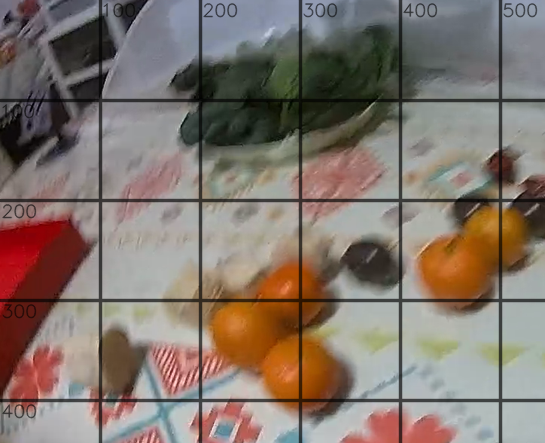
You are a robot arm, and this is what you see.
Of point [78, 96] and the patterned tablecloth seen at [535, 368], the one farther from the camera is point [78, 96].
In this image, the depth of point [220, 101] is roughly 38.0cm.
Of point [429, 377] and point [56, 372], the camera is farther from point [56, 372].
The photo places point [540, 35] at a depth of 35.9cm.
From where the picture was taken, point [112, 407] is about 23.5cm away.
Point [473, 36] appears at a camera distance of 39.7cm.
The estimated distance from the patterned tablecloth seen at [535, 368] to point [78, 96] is 182.4cm.
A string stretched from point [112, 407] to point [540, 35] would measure 45.2cm.
